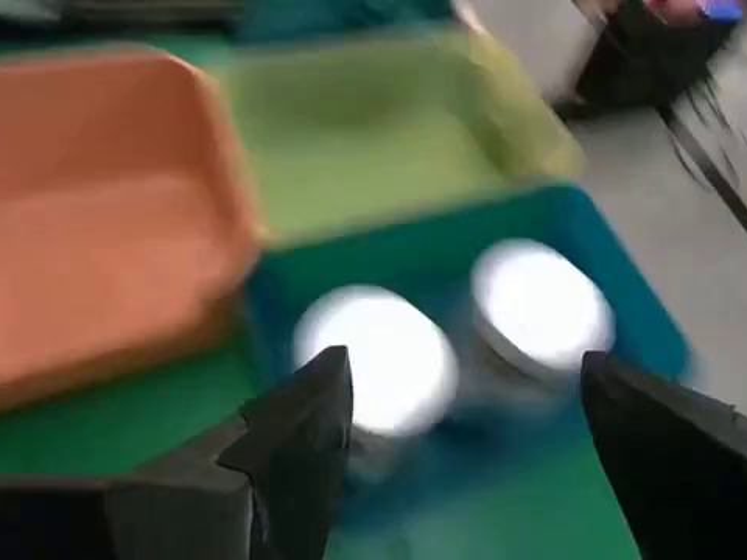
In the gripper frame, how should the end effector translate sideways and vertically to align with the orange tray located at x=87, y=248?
19.4 centimetres to the left; 2.2 centimetres down
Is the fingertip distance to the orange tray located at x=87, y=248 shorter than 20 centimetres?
No
